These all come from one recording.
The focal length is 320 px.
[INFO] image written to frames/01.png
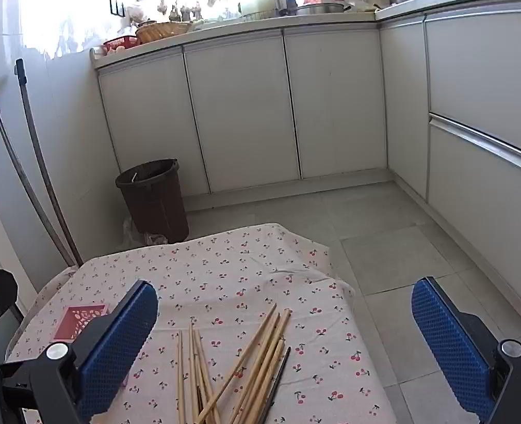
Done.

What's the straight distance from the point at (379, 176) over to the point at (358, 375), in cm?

roughly 117.2 cm

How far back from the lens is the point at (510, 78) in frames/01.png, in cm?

roughly 46.1 cm

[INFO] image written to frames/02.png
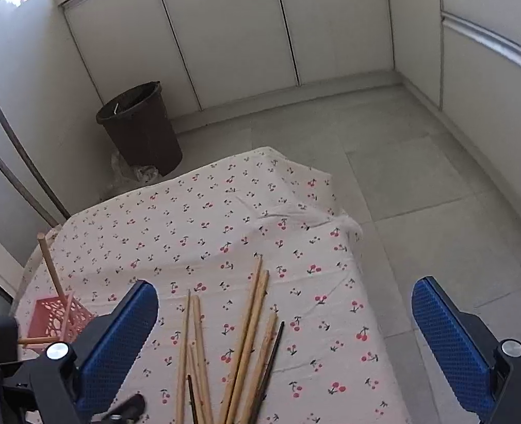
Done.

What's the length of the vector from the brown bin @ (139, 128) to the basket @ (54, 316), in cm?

roughly 74.9 cm

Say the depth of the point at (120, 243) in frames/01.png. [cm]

roughly 123.9 cm

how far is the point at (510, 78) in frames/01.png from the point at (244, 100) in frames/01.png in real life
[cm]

roughly 96.2 cm

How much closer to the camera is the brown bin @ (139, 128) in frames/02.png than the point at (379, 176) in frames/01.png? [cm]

40.7 cm

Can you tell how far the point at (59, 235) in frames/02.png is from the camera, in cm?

roughly 59.7 cm

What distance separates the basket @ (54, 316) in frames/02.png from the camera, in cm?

roughly 34.9 cm

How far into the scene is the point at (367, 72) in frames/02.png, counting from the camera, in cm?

roughly 112.6 cm

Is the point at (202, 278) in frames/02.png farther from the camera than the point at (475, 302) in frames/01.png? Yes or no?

no

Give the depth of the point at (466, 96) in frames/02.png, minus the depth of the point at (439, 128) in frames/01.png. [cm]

-16.6 cm

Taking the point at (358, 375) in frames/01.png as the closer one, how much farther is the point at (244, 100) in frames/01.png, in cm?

roughly 87.5 cm

